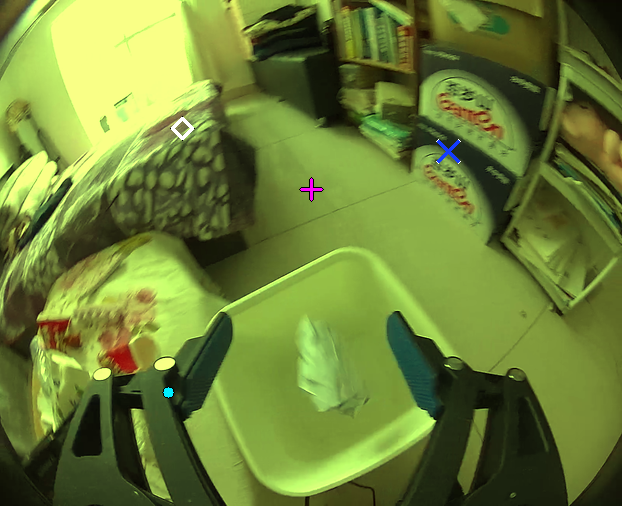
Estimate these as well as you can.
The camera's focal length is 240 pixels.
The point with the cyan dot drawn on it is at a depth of 5.8 cm.
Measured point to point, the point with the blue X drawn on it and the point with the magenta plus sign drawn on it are 46.6 cm apart.
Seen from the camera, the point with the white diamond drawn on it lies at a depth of 46.7 cm.
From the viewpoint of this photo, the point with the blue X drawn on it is 54.6 cm away.
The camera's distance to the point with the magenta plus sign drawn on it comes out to 80.6 cm.
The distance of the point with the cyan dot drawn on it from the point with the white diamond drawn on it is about 60.4 cm.
